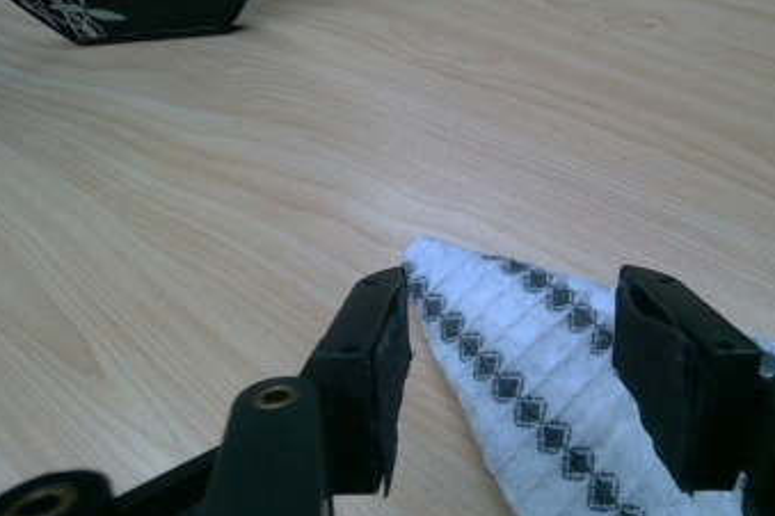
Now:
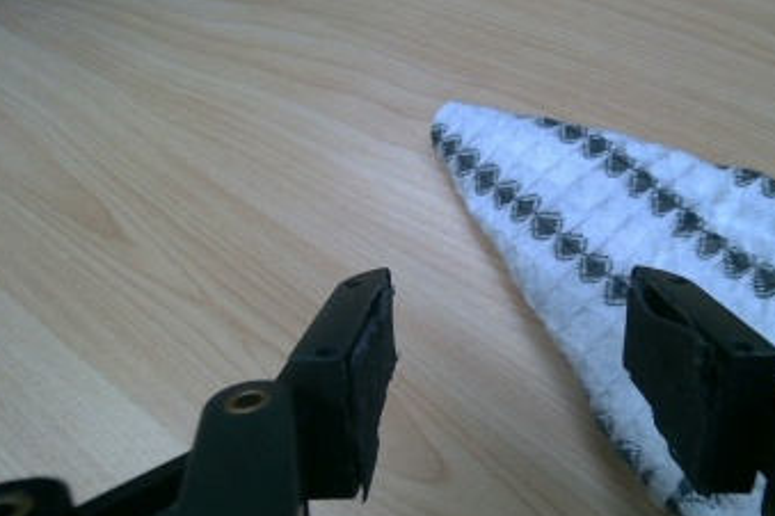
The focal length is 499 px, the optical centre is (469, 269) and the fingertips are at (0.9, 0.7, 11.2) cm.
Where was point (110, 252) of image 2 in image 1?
[88, 391]
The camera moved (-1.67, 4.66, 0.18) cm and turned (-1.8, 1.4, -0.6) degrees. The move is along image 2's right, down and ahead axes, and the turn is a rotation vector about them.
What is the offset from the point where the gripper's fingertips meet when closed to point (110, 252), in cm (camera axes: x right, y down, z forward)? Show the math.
Same point in image 1: (88, 391)
Lens distortion: small
Corrected for the turn = (88, 391) rotated by (1.8, -1.4, 0.6) degrees = (70, 373)
Shift in y = 373 − 252 = 121 px
Pixels from centre = 373 − 269 = 104 px
Depth = (focal length × move down − pixels from centre × move ahead) ÷ shift = (499 × 4.66 − 104 × 0.18) ÷ 121 = (2325.34 − 18.72) ÷ 121 = 2306.62 ÷ 121 = 19.1 cm
Right of the camera ≈ -13.9 cm
Down from the camera ≈ -0.7 cm
Offset = (right, down, depth) − fingertips = (-13.9, -0.7, 19.1) − (0.9, 0.7, 11.2) = (-14.8, -1.4, 7.9) cm
Is that point where the fingertips would close? no
